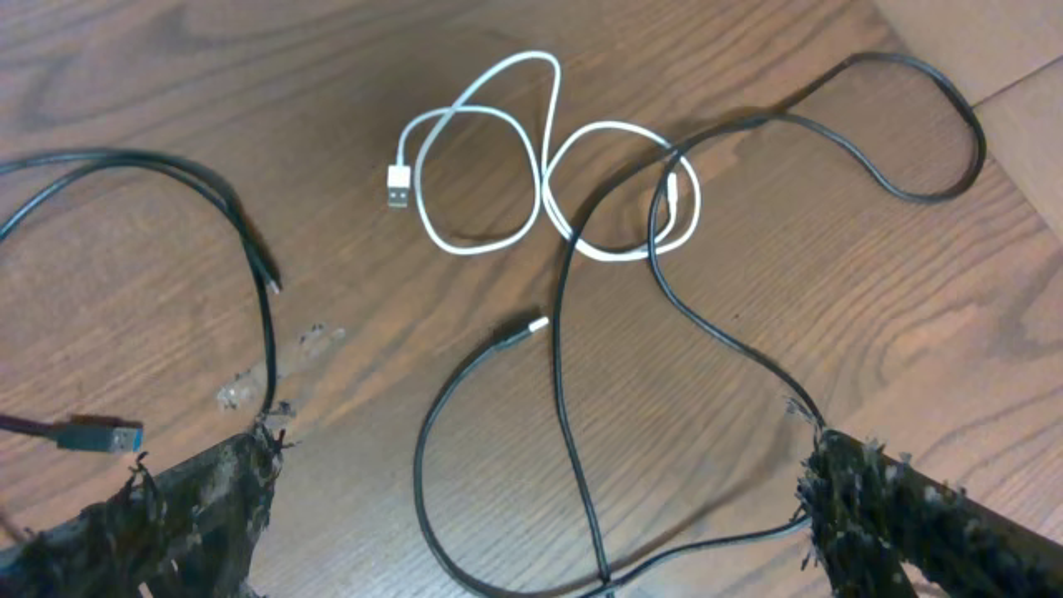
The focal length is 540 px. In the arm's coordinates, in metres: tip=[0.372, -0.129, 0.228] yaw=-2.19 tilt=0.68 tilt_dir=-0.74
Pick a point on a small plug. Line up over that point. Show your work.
Small plug: at (396, 171)
Where the gripper would land: (489, 452)
Gap right in the picture: about -0.064 m
Gap up in the picture: about 0.172 m
Picture right, in the arm's axes = (cos(yaw), sin(yaw)) = (cos(-2.19), sin(-2.19)) = (-0.580, -0.814)
Picture up, in the arm's axes = (-sin(yaw), cos(yaw)) = (0.814, -0.580)
Move = gap right * picture right + gap up * picture up = -0.064 * (-0.580, -0.814) + 0.172 * (0.814, -0.580) = (0.177, -0.048) m
Target = tip + move = (0.372, -0.129) + (0.177, -0.048) = (0.549, -0.177) m
Length of the move = sqrt(0.177^2 + (-0.048)^2) = 0.183 m
Lined up to begin with (within 0.02 m)? 0.183 >= 0.02, so no
